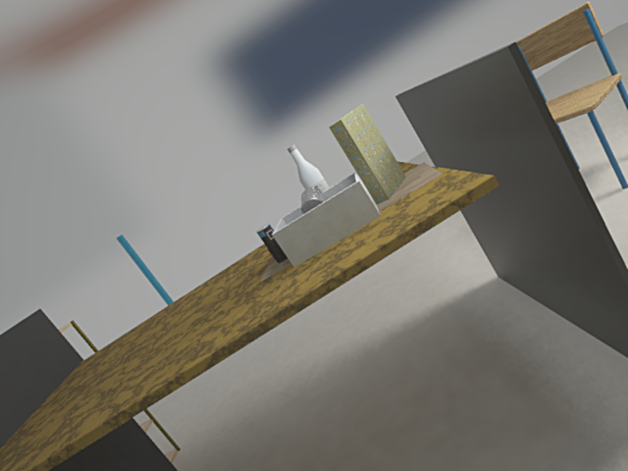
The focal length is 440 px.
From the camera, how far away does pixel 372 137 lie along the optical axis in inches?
56.49

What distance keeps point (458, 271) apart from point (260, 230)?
138.9cm

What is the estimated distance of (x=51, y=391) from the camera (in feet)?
5.954

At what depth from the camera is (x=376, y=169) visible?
54.69 inches

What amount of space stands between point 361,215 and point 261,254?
0.665m

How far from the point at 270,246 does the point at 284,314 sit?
1.442ft

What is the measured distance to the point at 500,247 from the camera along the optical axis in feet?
5.993

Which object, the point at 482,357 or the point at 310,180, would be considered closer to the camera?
the point at 310,180

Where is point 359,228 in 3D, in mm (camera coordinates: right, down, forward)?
(133, -21, 1288)

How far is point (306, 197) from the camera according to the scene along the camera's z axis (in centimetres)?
132.3

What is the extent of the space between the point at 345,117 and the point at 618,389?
3.651 feet

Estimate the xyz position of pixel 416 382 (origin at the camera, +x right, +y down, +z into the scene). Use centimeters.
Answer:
(41.8, 59.8, 180.0)

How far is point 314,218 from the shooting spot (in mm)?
1287

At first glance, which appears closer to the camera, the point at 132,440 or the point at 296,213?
the point at 296,213

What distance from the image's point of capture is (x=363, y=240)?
1.159 meters

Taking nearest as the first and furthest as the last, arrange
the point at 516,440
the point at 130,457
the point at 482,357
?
1. the point at 516,440
2. the point at 482,357
3. the point at 130,457

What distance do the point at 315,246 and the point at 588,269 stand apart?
2.499 feet

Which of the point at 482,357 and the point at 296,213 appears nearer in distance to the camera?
the point at 296,213

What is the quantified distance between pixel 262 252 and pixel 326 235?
1.998 feet

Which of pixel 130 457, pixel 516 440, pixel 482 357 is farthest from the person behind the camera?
pixel 130 457

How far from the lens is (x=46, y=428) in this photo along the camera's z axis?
4.464 feet

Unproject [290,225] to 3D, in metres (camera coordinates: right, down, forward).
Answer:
(-0.068, -0.030, 1.296)

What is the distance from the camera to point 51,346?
195.6 centimetres
